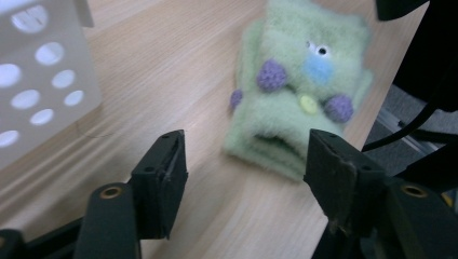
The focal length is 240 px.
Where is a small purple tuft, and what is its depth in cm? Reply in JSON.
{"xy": [271, 78], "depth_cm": 12.8}
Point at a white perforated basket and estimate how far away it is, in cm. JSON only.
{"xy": [50, 93], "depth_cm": 9.5}
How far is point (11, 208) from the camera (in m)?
0.103
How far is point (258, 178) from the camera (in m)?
0.142
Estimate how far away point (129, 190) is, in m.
0.064
